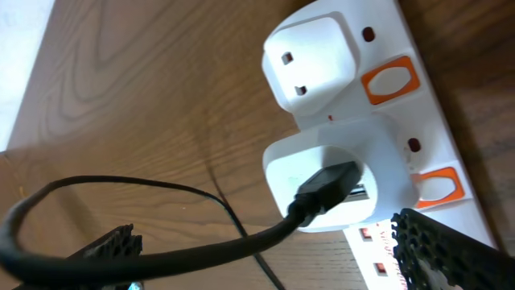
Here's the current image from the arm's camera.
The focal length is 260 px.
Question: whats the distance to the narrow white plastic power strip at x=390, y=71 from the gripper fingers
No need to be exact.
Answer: 9 cm

